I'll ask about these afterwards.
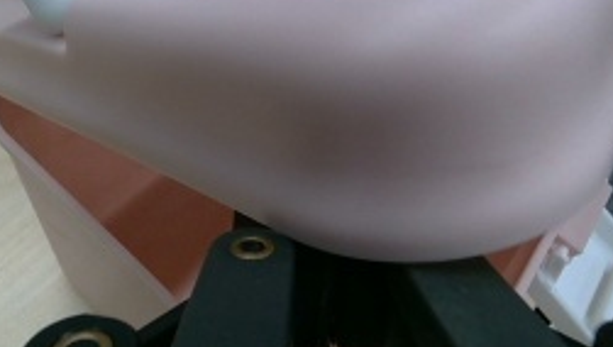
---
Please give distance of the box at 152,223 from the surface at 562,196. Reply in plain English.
From the box at 152,223 to the surface at 562,196 it is 8.9 inches.
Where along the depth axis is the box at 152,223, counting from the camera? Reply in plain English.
The distance between the lens and the box at 152,223 is 10.7 inches.
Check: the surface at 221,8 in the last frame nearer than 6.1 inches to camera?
yes
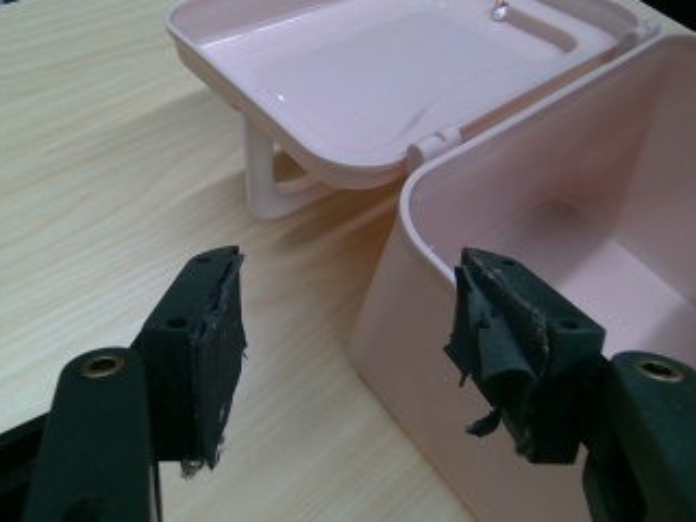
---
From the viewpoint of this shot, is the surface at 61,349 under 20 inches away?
yes
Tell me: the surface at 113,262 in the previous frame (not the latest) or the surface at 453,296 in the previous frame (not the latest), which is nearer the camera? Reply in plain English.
Of the surface at 113,262 in the previous frame (not the latest) and the surface at 453,296 in the previous frame (not the latest), the one in front from the camera's view is the surface at 453,296 in the previous frame (not the latest).
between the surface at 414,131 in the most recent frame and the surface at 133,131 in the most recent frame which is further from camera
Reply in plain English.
As for the surface at 414,131 in the most recent frame and the surface at 133,131 in the most recent frame, the farther away is the surface at 133,131 in the most recent frame.
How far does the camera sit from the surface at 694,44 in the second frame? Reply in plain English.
Seen from the camera, the surface at 694,44 in the second frame lies at a depth of 9.7 inches.
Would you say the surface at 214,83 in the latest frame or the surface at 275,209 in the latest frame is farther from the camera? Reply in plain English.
For the surface at 214,83 in the latest frame versus the surface at 275,209 in the latest frame, the deeper object is the surface at 275,209 in the latest frame.
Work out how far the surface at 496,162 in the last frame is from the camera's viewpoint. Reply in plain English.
In camera coordinates, the surface at 496,162 in the last frame has a depth of 8.2 inches.
